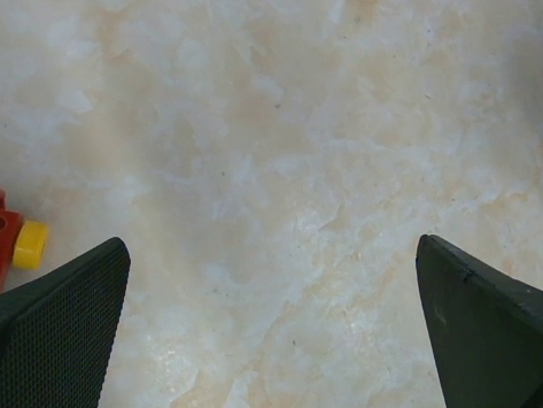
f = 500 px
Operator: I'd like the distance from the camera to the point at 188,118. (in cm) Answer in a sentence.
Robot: Looking through the camera, the point at 188,118 is about 33 centimeters away.
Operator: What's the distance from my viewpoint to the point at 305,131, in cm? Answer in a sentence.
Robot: The point at 305,131 appears at a camera distance of 36 centimeters.
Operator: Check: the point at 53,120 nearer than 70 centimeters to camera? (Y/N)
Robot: Y
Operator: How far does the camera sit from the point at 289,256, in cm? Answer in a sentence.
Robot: The camera is separated from the point at 289,256 by 35 centimeters.
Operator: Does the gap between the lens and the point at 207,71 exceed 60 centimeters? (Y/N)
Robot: N
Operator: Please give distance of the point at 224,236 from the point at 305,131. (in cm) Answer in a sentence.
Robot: The point at 305,131 lies at a distance from the point at 224,236 of about 10 centimeters.
